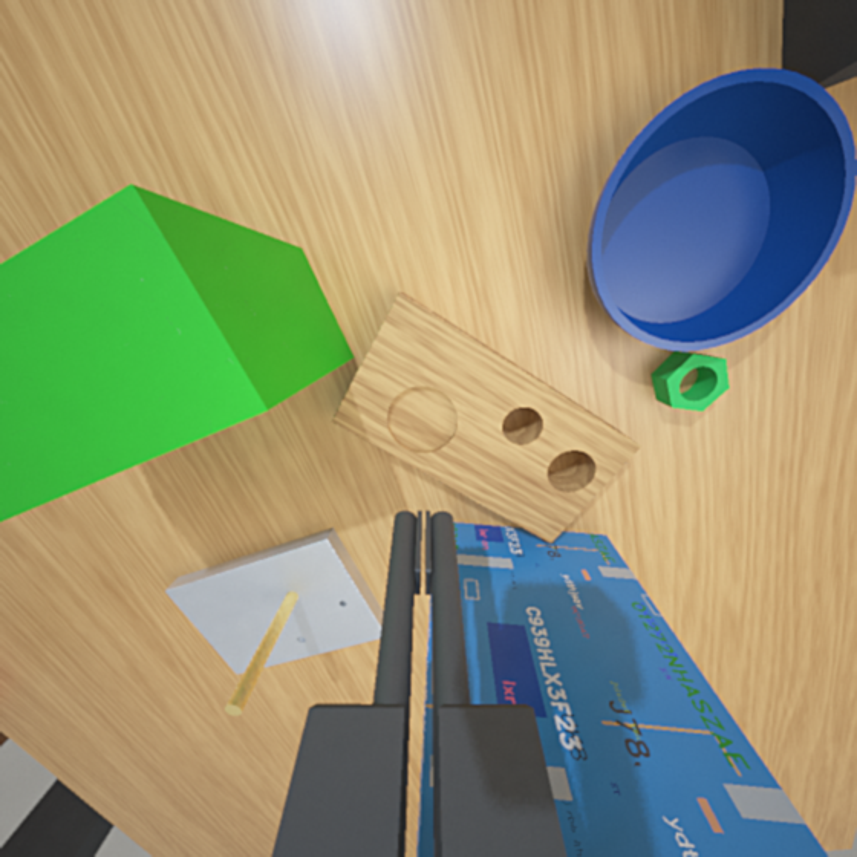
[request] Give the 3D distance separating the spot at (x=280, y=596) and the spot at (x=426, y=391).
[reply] Roughly 17.0 cm.
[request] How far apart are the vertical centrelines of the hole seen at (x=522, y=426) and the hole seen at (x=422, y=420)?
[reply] Roughly 4.7 cm.
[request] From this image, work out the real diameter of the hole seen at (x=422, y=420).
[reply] Roughly 3.4 cm.
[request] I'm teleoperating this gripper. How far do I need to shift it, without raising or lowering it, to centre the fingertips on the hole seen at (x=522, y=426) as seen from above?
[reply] Roughly 4.5 cm.
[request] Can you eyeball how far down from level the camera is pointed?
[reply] Roughly 69°.
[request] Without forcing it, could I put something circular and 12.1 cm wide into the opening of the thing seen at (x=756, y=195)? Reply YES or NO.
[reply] NO.
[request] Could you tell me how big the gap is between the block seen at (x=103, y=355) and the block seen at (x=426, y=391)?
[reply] Roughly 0.7 cm.
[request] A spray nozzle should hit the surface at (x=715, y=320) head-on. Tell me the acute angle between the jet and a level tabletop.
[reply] Roughly 22°.
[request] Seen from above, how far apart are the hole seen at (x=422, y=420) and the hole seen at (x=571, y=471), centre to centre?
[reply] Roughly 7.8 cm.
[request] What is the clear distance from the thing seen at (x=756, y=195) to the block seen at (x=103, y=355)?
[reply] Roughly 11.1 cm.
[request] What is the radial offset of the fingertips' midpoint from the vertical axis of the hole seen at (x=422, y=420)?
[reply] Roughly 1.5 cm.
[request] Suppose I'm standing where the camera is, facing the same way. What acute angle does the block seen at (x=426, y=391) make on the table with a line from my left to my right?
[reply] Roughly 31°.
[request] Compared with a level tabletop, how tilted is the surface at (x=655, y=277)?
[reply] Roughly 0°.
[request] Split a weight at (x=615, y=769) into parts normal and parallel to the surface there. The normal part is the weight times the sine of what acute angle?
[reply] Roughly 0°.
